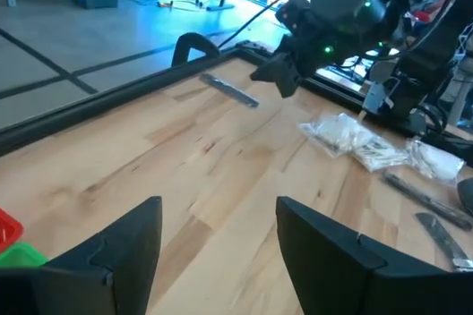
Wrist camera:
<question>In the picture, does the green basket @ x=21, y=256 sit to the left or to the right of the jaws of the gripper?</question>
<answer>Left</answer>
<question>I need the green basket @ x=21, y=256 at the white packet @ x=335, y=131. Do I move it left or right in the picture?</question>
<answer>Right</answer>
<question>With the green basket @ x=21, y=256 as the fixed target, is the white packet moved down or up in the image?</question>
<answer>Down</answer>
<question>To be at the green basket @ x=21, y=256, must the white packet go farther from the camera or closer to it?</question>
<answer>Closer</answer>
